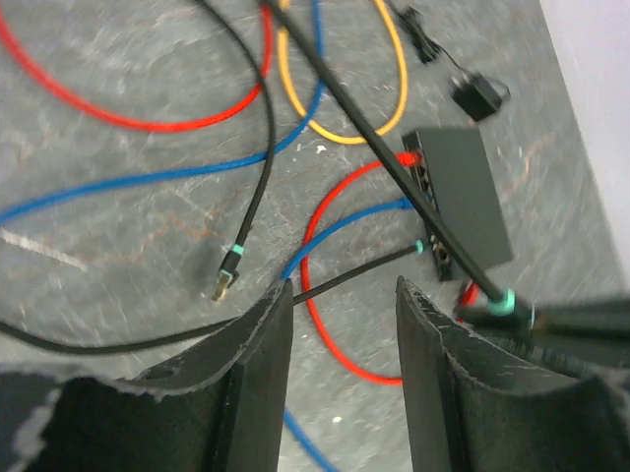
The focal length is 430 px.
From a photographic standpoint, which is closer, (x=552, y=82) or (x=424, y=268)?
(x=424, y=268)

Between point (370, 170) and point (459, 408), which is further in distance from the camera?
point (370, 170)

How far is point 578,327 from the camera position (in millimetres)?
192

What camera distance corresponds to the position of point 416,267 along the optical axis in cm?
41.9

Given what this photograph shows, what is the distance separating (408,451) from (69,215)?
32.7 cm

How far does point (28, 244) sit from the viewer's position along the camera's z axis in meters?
0.270

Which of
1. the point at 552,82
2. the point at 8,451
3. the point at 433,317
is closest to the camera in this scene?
the point at 8,451

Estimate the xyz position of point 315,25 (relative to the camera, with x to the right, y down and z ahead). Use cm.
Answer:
(0.1, -20.2, 40.9)

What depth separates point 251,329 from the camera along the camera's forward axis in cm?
10.0

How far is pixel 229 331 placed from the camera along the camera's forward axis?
100 mm

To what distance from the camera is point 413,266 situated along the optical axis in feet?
1.370

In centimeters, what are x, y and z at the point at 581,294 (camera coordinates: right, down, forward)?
(37.0, 8.2, 56.1)

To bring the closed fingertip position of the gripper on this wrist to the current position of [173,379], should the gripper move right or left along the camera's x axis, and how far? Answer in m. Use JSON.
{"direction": "left", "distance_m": 0.034}

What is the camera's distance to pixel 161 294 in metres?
0.300

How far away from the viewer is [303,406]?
33.4cm

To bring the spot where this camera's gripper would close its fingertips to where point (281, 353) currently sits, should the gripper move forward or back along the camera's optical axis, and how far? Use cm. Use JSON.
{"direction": "back", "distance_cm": 3.6}

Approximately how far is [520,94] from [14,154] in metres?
0.578

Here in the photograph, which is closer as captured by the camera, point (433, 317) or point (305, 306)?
point (433, 317)

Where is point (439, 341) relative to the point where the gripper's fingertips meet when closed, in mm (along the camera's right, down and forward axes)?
(16, 4, -60)

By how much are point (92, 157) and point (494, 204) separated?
385mm

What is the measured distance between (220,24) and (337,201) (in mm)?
177

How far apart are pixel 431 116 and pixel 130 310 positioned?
1.188 ft

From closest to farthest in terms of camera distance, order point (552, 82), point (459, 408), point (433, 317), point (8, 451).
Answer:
point (8, 451)
point (459, 408)
point (433, 317)
point (552, 82)

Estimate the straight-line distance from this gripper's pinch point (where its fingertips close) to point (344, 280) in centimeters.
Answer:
22.1

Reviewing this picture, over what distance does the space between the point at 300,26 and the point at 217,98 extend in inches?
4.85

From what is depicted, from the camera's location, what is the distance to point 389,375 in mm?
379

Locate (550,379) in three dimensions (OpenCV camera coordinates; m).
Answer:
(0.037, 0.022, 0.063)
